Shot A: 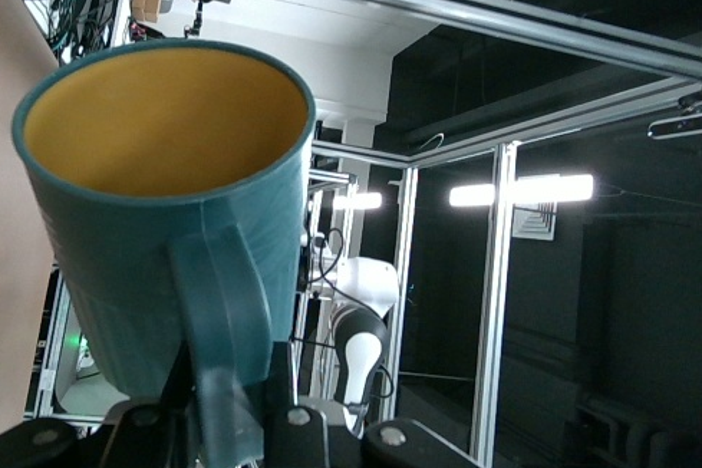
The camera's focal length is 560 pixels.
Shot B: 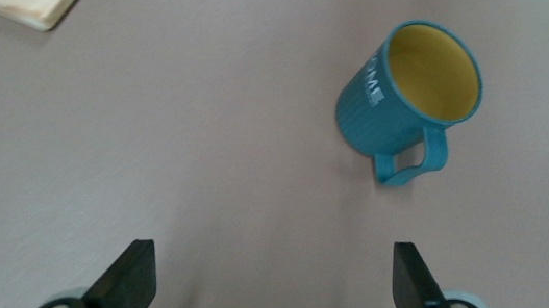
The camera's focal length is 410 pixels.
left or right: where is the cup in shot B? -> right
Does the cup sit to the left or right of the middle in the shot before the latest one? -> left
